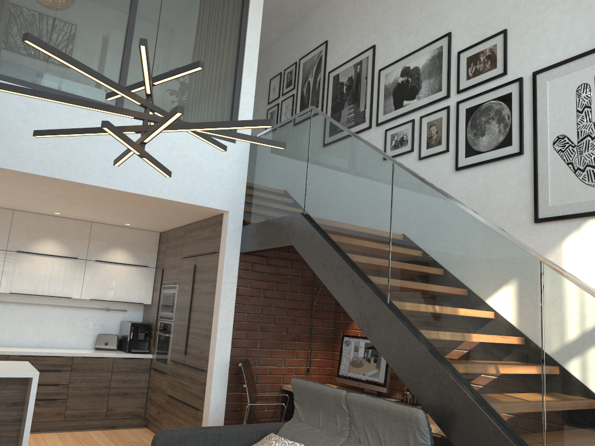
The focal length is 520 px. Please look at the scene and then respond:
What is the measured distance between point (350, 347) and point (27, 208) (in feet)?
12.6

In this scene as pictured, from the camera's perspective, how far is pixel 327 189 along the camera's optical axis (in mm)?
4071

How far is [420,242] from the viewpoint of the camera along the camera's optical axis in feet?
10.3

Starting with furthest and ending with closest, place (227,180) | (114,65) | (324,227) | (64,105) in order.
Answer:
(227,180) → (114,65) → (64,105) → (324,227)

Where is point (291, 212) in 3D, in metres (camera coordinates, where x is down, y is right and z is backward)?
(-0.09, -0.05, -4.47)

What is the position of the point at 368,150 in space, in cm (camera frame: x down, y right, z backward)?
(-52, 51, -372)

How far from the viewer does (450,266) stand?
2.92 m

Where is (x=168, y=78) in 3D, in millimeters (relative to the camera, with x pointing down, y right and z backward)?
(-565, -503, -2015)

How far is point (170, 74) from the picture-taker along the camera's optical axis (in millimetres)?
2000

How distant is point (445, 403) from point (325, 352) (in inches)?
112

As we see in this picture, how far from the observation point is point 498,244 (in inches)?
105

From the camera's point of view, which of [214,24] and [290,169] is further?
[214,24]

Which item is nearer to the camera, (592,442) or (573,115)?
(592,442)

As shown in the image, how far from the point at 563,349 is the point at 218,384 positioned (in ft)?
10.8

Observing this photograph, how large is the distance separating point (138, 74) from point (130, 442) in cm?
376

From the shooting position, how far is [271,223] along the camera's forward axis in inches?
183

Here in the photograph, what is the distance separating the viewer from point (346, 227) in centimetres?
379

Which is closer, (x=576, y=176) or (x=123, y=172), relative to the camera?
(x=576, y=176)

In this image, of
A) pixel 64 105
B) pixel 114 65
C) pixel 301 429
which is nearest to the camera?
pixel 301 429

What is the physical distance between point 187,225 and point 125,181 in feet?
4.95

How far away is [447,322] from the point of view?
287 cm

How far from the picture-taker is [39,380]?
5.61 m

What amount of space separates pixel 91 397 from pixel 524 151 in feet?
17.0
